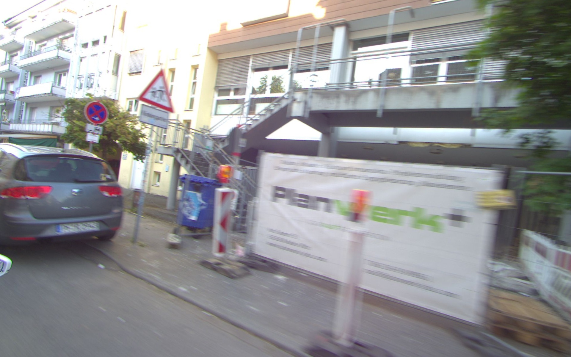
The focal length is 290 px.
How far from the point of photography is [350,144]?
41.2 ft

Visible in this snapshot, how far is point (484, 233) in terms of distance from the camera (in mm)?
3377

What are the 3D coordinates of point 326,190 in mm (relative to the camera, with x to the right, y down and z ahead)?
(598, 63, 4429)

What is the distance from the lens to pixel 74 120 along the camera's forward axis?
10758 mm

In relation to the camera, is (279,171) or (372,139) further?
(372,139)

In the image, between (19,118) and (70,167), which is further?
(19,118)

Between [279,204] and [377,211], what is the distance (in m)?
1.63

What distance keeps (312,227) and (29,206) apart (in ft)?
12.9

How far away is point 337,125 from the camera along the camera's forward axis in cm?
1069

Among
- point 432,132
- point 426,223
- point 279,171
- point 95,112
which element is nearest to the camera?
point 426,223

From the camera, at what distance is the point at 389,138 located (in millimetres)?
10751

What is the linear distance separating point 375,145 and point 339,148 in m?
2.14

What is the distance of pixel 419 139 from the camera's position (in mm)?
10211

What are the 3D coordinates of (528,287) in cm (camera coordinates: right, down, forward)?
(549, 221, 668)

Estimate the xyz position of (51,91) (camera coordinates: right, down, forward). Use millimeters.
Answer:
(-17784, -6896, 22186)

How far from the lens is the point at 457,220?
3.51m

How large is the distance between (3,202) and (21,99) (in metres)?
30.0

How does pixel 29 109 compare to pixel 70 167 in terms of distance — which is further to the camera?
pixel 29 109

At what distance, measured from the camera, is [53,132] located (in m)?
23.8

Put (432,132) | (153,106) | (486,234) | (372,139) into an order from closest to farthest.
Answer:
(486,234) < (153,106) < (432,132) < (372,139)

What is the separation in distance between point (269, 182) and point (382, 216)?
1.97m

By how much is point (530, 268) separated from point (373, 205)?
237 inches

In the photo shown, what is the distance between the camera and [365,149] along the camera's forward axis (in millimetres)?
12422
